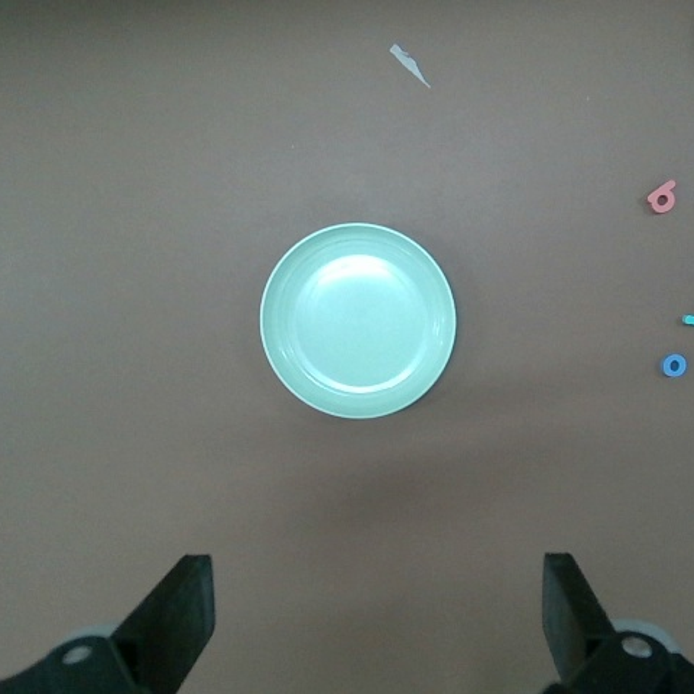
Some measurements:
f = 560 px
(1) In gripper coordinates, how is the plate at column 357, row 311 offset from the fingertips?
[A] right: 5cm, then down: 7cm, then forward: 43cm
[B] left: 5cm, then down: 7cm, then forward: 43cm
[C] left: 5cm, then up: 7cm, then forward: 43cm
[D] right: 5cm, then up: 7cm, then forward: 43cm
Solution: C
